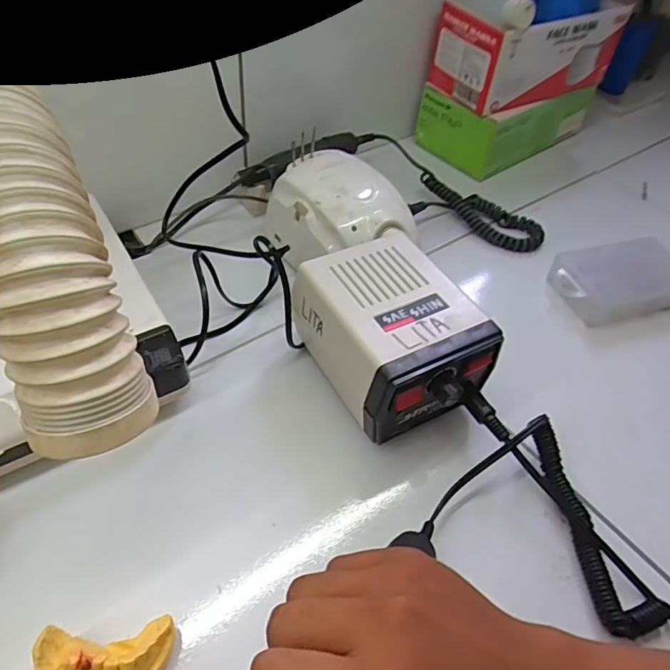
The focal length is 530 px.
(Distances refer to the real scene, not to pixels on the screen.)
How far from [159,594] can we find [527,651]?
210mm

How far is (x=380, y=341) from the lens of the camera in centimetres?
34.1

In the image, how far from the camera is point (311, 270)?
0.381 meters

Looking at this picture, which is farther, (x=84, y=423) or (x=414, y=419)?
(x=414, y=419)

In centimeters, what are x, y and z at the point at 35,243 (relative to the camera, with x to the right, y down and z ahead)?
(-12.6, -3.9, 22.0)

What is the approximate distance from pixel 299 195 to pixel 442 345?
0.207 m

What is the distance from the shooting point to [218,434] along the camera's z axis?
38.7 centimetres

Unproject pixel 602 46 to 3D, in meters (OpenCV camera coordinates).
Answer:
(0.316, -0.341, 0.632)

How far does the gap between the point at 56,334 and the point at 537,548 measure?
31.5 centimetres

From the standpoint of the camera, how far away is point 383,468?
376 millimetres

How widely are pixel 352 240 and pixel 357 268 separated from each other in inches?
2.70

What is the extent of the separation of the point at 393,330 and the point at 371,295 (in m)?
0.036

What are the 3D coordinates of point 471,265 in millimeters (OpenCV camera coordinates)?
(144, -73, 559)

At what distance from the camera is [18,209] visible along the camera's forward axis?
0.221 meters

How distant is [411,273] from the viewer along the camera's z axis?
0.391 m

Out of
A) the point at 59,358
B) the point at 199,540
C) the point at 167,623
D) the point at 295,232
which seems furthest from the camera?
the point at 295,232

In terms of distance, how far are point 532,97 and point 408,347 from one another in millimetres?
428

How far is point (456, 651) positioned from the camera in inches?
7.91

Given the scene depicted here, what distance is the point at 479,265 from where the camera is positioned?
557 millimetres

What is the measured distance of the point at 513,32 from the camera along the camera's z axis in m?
0.536

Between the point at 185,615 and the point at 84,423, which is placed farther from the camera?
the point at 185,615

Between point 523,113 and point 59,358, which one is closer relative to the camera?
point 59,358

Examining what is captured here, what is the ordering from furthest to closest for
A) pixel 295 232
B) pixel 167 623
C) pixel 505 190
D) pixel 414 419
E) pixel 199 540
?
pixel 505 190 > pixel 295 232 > pixel 414 419 > pixel 199 540 > pixel 167 623
